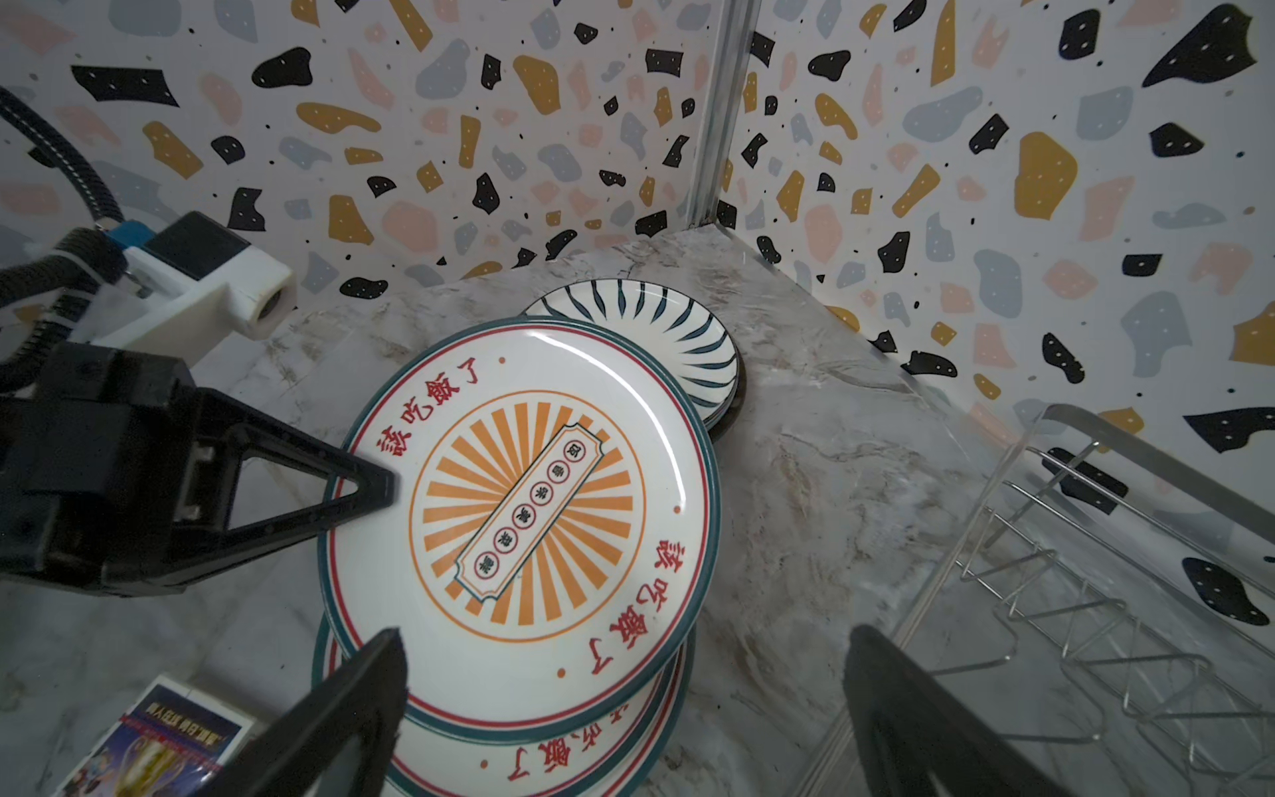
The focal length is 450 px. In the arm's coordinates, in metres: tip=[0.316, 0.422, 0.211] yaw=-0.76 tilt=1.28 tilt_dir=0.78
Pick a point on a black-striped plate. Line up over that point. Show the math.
Black-striped plate: at (662, 330)
Going straight down, the gripper lands at: (592, 781)
Offset right in the picture ~ 0.051 m
Offset up in the picture ~ 0.319 m
Picture right, in the arm's axes = (cos(yaw), sin(yaw)) = (cos(-0.76), sin(-0.76)) = (0.725, -0.689)
Picture up, in the arm's axes = (-sin(yaw), cos(yaw)) = (0.689, 0.725)
Move = offset right * picture right + offset up * picture up = 0.051 * (0.725, -0.689) + 0.319 * (0.689, 0.725) = (0.257, 0.196) m
New position = tip + move = (0.316, 0.422) + (0.257, 0.196) = (0.573, 0.618) m
Length of the move = sqrt(0.257**2 + 0.196**2) = 0.323 m
Lined up before the move (within 0.02 m)? 0.323 >= 0.02, so no
